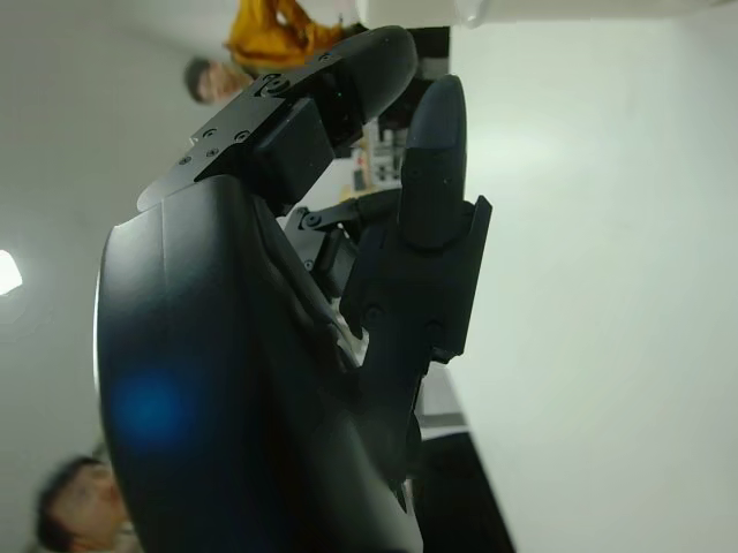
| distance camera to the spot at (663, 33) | 188 mm. |
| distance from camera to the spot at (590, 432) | 300 mm. |
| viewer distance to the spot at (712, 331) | 182 mm. |
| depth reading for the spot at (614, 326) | 256 mm. |
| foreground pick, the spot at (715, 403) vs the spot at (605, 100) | The spot at (715, 403). |
